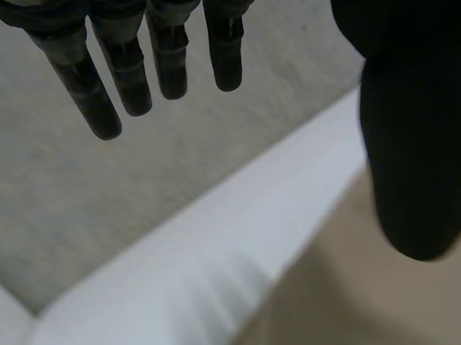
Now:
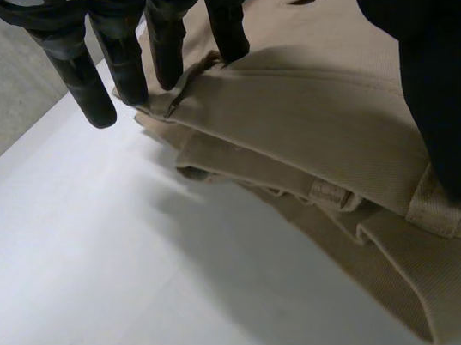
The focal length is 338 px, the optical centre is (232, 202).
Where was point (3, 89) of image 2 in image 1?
[260, 113]
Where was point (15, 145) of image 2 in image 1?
[256, 161]
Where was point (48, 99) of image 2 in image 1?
[288, 127]
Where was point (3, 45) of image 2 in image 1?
[271, 77]
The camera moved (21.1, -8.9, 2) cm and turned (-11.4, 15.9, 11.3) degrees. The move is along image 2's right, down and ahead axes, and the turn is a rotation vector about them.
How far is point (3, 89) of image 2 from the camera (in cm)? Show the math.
Match in image 1: (260, 113)
Lens distortion: small
Corrected for the turn = (260, 113) rotated by (11.4, -15.9, -11.3) degrees = (137, 38)
Disparity in x = 137 - 3 = 134 px
Pixels from centre = 137 - 232 = -95 px
Depth = (focal length × move right - pixels from centre × move ahead) / disparity = (338 × 21.1 - (-95) × 2) / 134 = (7131.8 - (-190)) / 134 = 7321.8 / 134 = 54.6 cm
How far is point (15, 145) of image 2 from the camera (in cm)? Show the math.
Match in image 1: (256, 161)
Lens distortion: small
Corrected for the turn = (256, 161) rotated by (11.4, -15.9, -11.3) degrees = (144, 94)
Disparity in x = 144 - 15 = 129 px
Pixels from centre = 144 - 232 = -88 px
Depth = (focal length × move right - pixels from centre × move ahead) / disparity = (338 × 21.1 - (-88) × 2) / 129 = (7131.8 - (-176)) / 129 = 7307.8 / 129 = 56.6 cm
